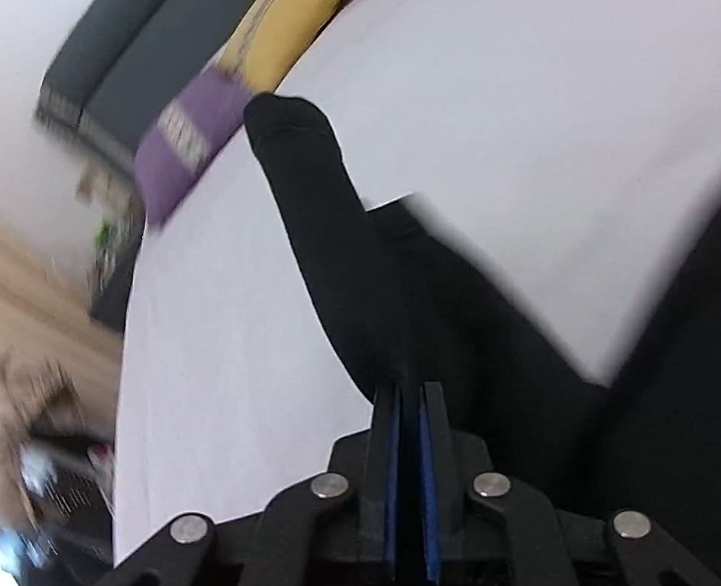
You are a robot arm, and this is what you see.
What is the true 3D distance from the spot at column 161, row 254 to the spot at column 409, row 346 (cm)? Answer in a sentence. My estimate is 83.5 centimetres.
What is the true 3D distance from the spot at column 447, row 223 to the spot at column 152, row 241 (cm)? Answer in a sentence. My estimate is 89.9 centimetres.
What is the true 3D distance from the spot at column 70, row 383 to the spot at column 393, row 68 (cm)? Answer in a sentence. My estimate is 133.1 centimetres.
